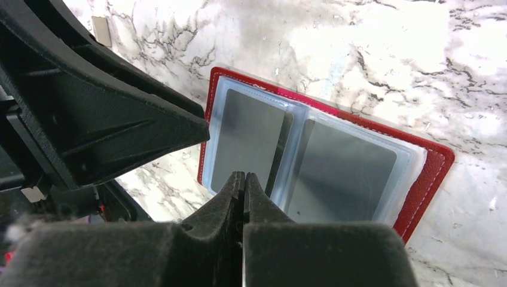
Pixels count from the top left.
Reading this photo left to right like a line of text, which comes first, the wallet or the grey credit card near (256, 125)? The grey credit card.
After a horizontal flip of the picture, which one should I tell a viewer is the rightmost, the wallet or the grey credit card near (256, 125)? The grey credit card.
